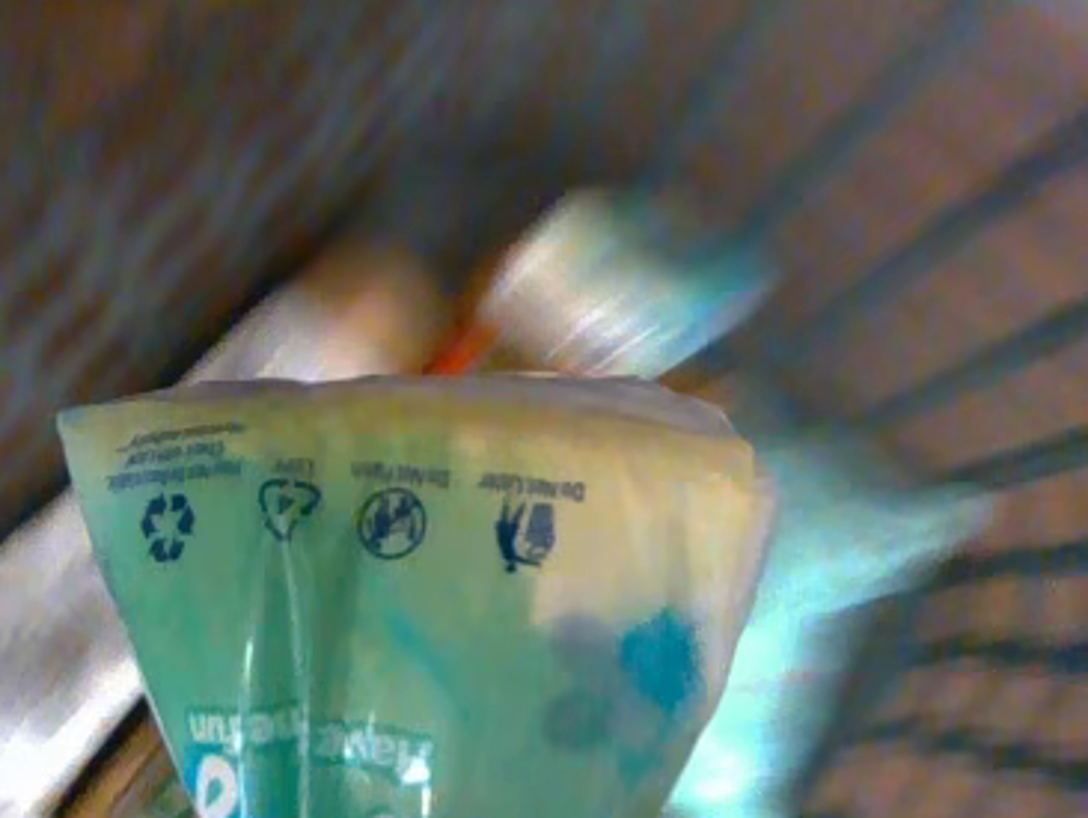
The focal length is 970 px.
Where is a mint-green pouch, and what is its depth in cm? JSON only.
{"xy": [432, 563], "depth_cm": 6.8}
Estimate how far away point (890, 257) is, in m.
0.271
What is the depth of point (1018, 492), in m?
0.277
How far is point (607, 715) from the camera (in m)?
0.067
